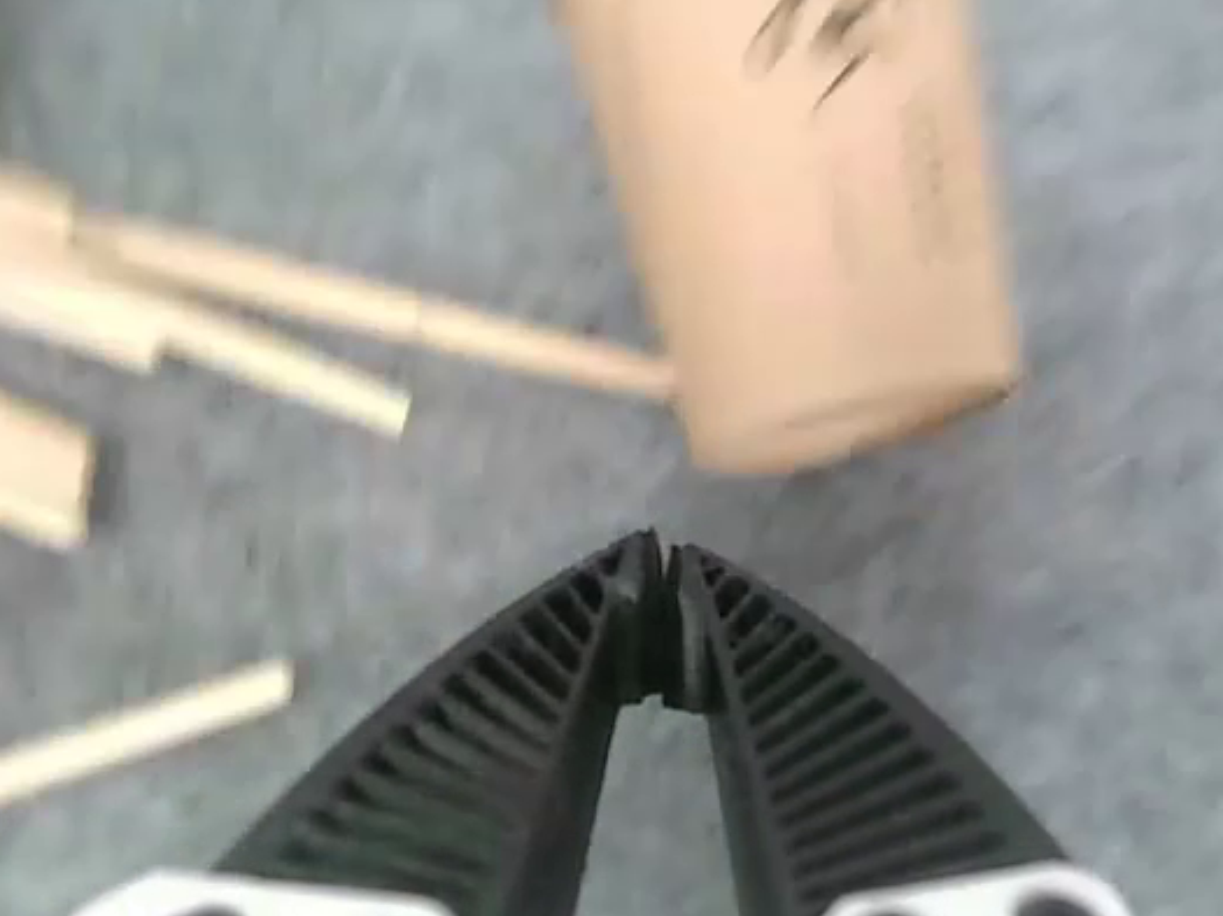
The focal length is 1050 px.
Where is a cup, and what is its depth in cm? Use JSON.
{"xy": [790, 145], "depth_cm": 14.5}
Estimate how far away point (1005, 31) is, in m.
0.238
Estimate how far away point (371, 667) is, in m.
0.166
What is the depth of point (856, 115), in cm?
14.6
